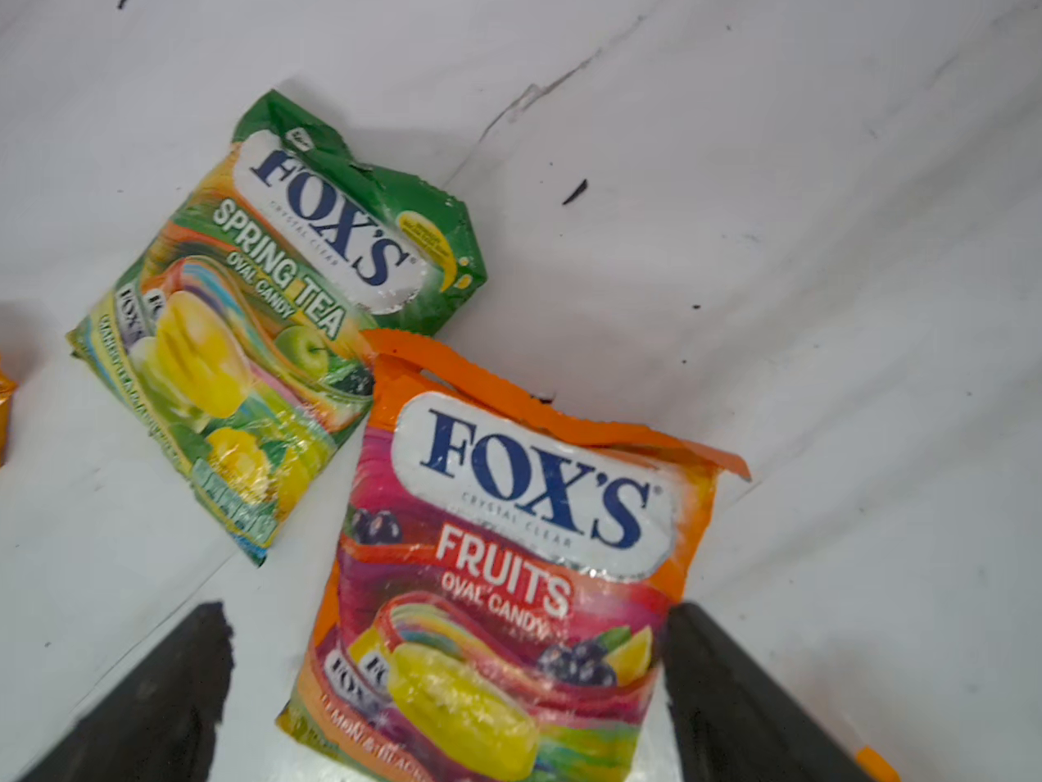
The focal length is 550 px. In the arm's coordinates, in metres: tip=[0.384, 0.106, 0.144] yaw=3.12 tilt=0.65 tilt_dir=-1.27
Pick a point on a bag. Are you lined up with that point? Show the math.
Bag: at (523, 525)
Going straight down, the gripper lands at: (507, 539)
Error right in the image ≈ 0.006 m
Error up in the image ≈ 0.005 m
Image right, in the arm's axes = (cos(yaw), sin(yaw)) = (cos(3.12), sin(3.12)) = (-1.000, 0.022)
Image up, in the arm's axes = (-sin(yaw), cos(yaw)) = (-0.022, -1.000)
Move = error right * image right + error up * image up = 0.006 * (-1.000, 0.022) + 0.005 * (-0.022, -1.000) = (-0.006, -0.005) m
New position = tip + move = (0.384, 0.106) + (-0.006, -0.005) = (0.378, 0.101) m
Distance to move = sqrt((-0.006)^2 + (-0.005)^2) = 0.008 m
Lined up (within 0.02 m)? 0.008 < 0.02, so yes
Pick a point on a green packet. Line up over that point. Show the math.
Green packet: at (310, 249)
Going straight down, the gripper lands at: (507, 539)
Error right in the image ≈ -0.079 m
Error up in the image ≈ 0.097 m
Image right, in the arm's axes = (cos(yaw), sin(yaw)) = (cos(3.12), sin(3.12)) = (-1.000, 0.022)
Image up, in the arm's axes = (-sin(yaw), cos(yaw)) = (-0.022, -1.000)
Move = error right * image right + error up * image up = -0.079 * (-1.000, 0.022) + 0.097 * (-0.022, -1.000) = (0.077, -0.099) m
New position = tip + move = (0.384, 0.106) + (0.077, -0.099) = (0.461, 0.007) m
Distance to move = sqrt(0.077^2 + (-0.099)^2) = 0.125 m
Already lined up (within 0.02 m)? 0.125 >= 0.02, so no
